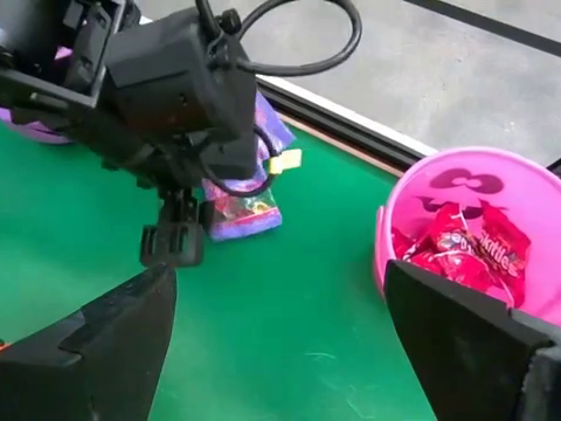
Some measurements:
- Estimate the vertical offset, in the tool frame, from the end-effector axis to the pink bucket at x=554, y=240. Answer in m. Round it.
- Down: 0.07 meters.
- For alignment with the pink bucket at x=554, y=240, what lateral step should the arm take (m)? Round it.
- Right: 0.22 meters.
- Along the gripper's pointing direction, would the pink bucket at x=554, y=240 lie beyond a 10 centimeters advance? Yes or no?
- Yes.
